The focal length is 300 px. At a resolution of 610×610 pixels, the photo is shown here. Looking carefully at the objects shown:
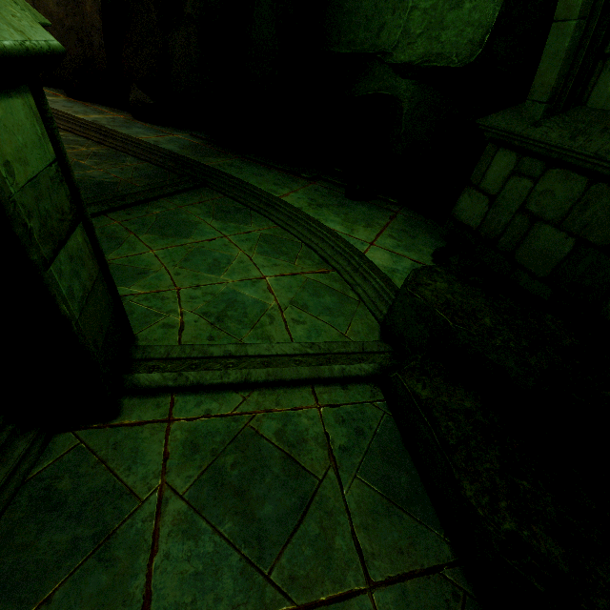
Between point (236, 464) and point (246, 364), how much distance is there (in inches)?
35.2

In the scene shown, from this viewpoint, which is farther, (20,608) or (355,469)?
(355,469)

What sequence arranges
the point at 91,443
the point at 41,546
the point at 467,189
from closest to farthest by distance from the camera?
the point at 41,546
the point at 91,443
the point at 467,189

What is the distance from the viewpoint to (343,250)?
4.67 m

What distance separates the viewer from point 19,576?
1556 mm

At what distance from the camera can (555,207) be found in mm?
3947

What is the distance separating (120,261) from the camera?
3773 mm

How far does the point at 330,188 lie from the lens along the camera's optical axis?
275 inches

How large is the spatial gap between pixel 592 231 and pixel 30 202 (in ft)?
16.9

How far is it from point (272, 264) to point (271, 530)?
3.20m

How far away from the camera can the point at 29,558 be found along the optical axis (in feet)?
5.29

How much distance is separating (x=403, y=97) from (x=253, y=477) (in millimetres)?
5976

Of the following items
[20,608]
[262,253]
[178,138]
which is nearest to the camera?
[20,608]

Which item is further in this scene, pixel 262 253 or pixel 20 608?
pixel 262 253

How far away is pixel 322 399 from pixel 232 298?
1.63 meters

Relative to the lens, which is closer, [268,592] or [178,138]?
[268,592]

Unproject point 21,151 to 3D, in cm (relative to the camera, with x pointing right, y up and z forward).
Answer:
(-137, 75, 148)

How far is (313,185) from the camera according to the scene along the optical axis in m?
6.89

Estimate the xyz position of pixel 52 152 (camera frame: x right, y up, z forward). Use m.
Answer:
(-1.46, 0.88, 1.77)

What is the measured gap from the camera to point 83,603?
1524mm

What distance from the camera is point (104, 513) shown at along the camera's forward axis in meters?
1.82

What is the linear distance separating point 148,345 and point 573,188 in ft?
16.9

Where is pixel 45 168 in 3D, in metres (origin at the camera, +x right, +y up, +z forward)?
(-1.43, 0.75, 1.67)
